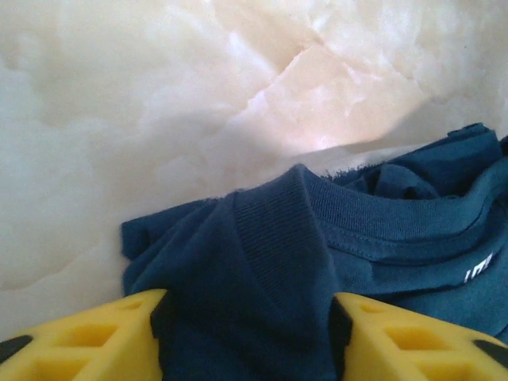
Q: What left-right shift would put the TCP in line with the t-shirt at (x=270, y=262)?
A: right 5 millimetres
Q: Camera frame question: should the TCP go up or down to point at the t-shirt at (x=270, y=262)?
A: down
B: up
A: B
